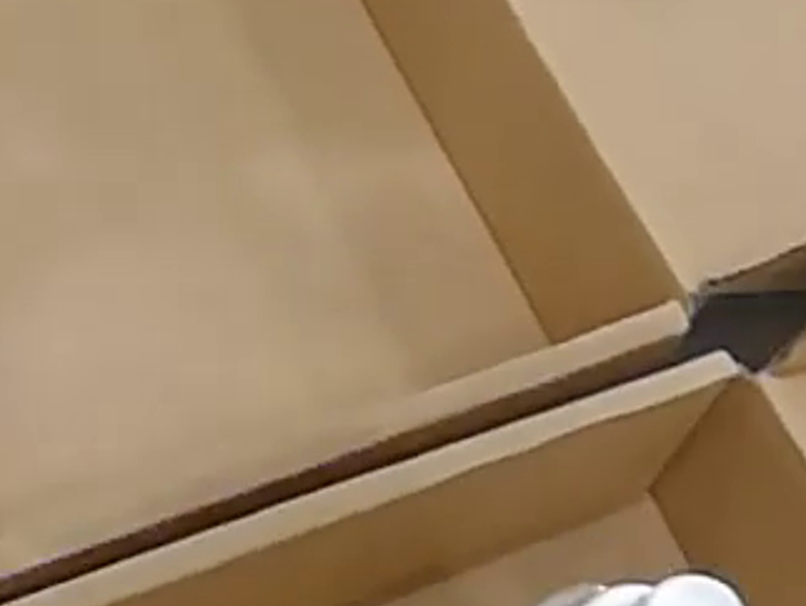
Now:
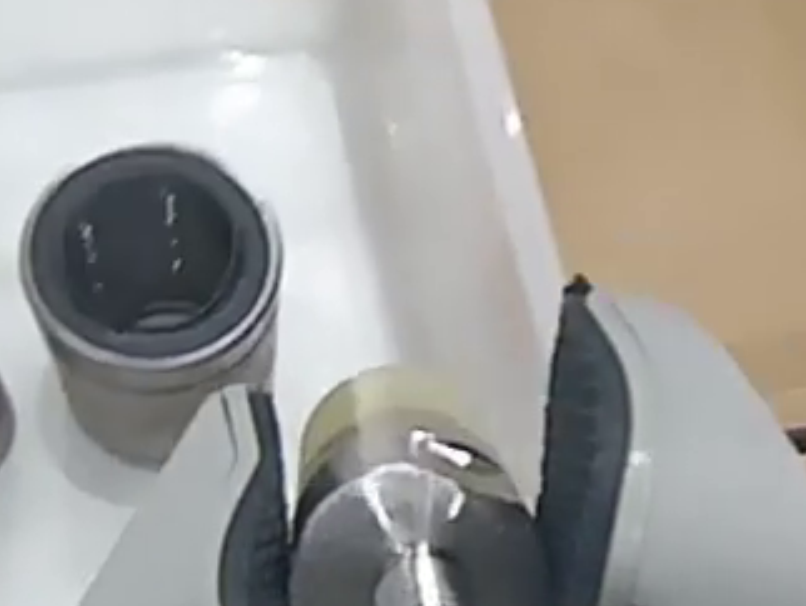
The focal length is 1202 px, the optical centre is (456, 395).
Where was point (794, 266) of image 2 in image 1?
[212, 366]
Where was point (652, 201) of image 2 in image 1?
[58, 328]
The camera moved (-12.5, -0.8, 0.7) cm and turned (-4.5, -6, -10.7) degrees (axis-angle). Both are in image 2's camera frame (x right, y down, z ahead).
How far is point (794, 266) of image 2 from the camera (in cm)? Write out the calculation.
Same point in image 1: (212, 366)
Lens distortion: small
Without the rotation = (212, 366) rotated by (4.5, 6, 10.7) degrees = (357, 240)
Disparity in x = 357 - 794 = -437 px
Pixels from centre = 357 - 456 = -99 px
Depth = (focal length · move right - pixels from centre · move ahead) / disparity = (1202 · (-12.5) - (-99) · 0.7) / (-437) = (-15025 - (-69.3)) / (-437) = -14955.7 / (-437) = 34.2 cm
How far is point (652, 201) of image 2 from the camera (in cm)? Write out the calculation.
Same point in image 1: (58, 328)
Lens distortion: small
Without the rotation = (58, 328) rotated by (4.5, 6, 10.7) degrees = (217, 176)
Disparity in x = 217 - 652 = -435 px
Pixels from centre = 217 - 456 = -239 px
Depth = (focal length · move right - pixels from centre · move ahead) / disparity = (1202 · (-12.5) - (-239) · 0.7) / (-435) = (-15025 - (-167.3)) / (-435) = -14857.7 / (-435) = 34.2 cm
